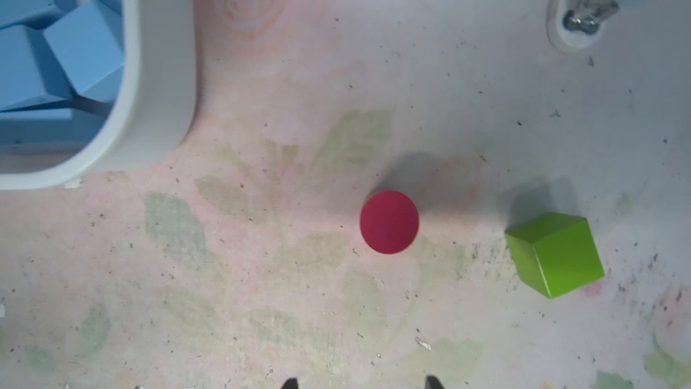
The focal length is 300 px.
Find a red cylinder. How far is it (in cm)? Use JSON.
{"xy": [389, 222], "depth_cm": 15.0}
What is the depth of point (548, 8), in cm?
17.0
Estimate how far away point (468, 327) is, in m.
0.19
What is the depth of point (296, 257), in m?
0.18
